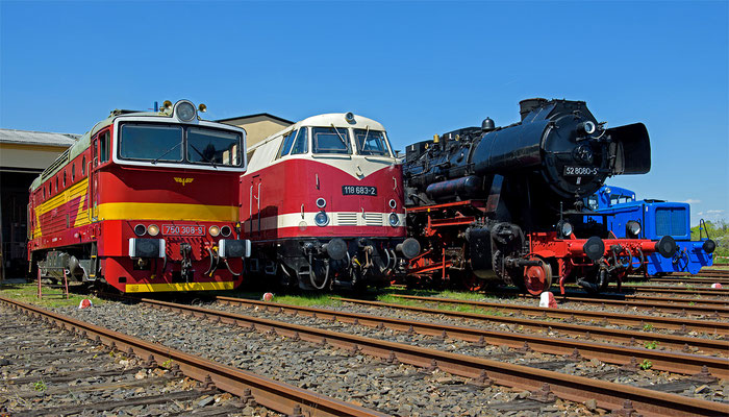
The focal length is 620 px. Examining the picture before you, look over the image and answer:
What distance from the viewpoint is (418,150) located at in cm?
1599

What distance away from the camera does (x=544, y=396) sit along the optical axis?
452 centimetres

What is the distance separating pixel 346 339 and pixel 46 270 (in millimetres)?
13563

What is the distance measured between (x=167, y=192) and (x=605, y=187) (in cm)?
1217

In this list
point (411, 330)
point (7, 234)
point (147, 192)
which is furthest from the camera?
point (7, 234)

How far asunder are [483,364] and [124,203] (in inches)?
304

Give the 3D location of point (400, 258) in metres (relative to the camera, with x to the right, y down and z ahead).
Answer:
(0.69, 0.95, 11.95)

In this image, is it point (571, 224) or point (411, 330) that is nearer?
point (411, 330)

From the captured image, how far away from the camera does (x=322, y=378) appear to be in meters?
5.30

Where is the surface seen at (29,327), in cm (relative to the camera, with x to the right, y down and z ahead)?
(-479, 171, 886)

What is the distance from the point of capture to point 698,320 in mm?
8086

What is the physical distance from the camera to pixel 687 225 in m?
15.7

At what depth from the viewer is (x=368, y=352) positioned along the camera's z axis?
6.25 meters

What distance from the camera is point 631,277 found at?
17.1 meters

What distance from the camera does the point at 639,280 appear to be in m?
16.3

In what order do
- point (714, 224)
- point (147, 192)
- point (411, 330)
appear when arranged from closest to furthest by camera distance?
point (411, 330) < point (147, 192) < point (714, 224)

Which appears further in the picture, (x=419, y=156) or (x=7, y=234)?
(x=7, y=234)

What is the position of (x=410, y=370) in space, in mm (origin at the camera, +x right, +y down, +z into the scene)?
(414, 1445, 5523)

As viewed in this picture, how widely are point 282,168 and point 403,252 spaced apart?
278 cm

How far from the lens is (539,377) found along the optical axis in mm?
4719

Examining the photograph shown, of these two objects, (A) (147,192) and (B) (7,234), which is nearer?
(A) (147,192)

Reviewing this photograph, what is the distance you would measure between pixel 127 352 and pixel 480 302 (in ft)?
19.1

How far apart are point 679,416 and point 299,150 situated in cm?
865
